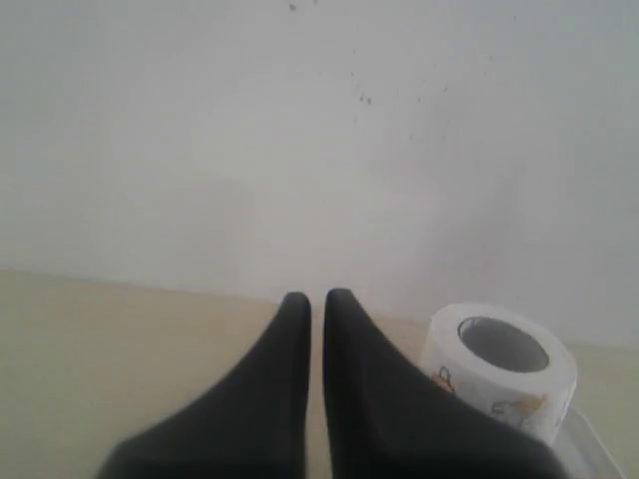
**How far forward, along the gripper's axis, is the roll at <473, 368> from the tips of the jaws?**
The roll at <473, 368>: 106 mm.

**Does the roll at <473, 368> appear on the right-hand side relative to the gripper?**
yes

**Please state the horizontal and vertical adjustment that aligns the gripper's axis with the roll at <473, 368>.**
Shift 77 mm right and 87 mm down.

